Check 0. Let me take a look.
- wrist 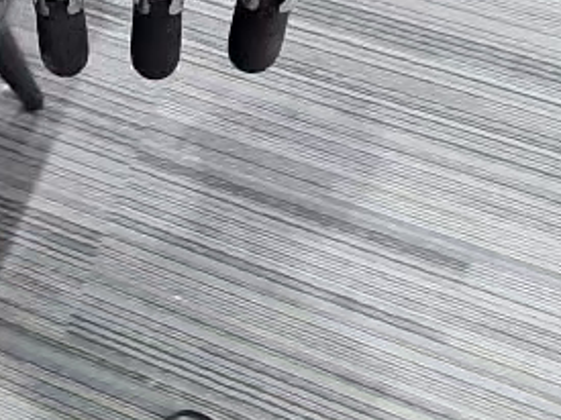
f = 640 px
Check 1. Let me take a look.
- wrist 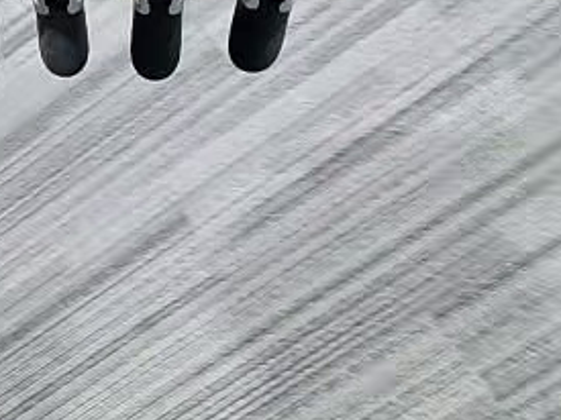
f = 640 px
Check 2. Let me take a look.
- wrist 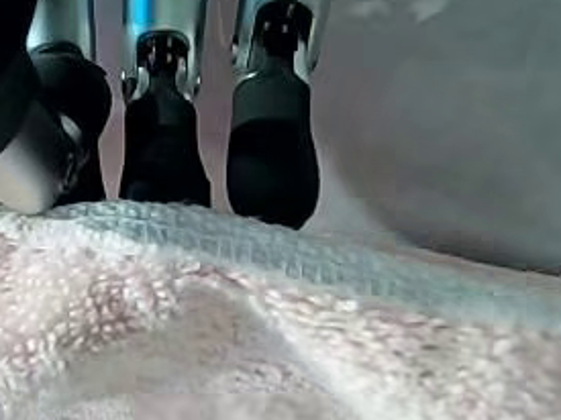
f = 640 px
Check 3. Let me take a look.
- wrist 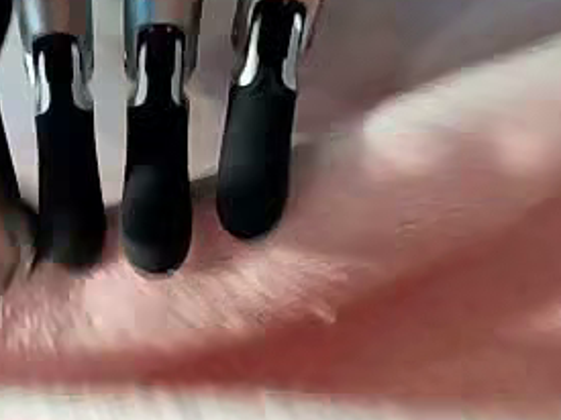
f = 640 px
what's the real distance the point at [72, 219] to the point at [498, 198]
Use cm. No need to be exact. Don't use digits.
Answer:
nine centimetres
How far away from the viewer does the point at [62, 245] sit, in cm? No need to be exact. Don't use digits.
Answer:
eleven centimetres
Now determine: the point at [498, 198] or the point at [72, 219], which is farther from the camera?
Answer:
the point at [498, 198]
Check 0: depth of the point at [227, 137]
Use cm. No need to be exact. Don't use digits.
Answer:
sixty-seven centimetres
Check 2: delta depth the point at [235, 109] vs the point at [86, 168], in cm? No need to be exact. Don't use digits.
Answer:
two centimetres
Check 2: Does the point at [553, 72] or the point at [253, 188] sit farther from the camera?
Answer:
the point at [553, 72]
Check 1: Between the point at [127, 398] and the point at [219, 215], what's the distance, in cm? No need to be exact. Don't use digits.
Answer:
twenty-one centimetres
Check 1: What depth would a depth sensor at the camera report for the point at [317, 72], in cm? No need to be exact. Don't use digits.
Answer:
seventy-two centimetres
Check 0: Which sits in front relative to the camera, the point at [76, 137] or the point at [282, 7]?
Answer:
the point at [282, 7]
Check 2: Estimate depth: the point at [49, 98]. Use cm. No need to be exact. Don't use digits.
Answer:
ten centimetres
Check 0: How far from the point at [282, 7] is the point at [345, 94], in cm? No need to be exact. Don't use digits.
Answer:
fifty-three centimetres
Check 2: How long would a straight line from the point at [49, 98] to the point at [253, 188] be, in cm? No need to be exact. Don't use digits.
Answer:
four centimetres
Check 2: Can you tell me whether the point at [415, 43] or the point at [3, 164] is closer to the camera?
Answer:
the point at [3, 164]
